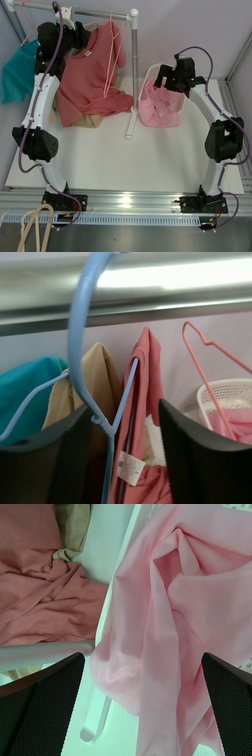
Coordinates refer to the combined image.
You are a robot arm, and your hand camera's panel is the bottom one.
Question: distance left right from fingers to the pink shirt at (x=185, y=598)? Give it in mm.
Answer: right 51

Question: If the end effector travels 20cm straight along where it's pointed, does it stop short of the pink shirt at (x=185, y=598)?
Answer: No.

